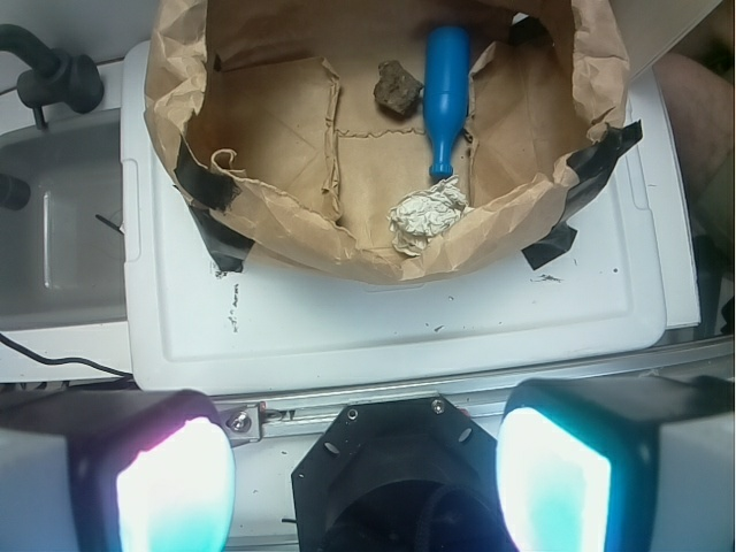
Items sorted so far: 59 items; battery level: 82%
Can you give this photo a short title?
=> Odds and Ends in a Paper Bag
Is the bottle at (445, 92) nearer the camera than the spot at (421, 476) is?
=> No
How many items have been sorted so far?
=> So far, 59 items have been sorted.
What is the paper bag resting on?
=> A white plastic lid or bin
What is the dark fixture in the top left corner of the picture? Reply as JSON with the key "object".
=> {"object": "faucet"}
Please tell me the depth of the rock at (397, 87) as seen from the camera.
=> The camera is 273 mm from the rock at (397, 87).
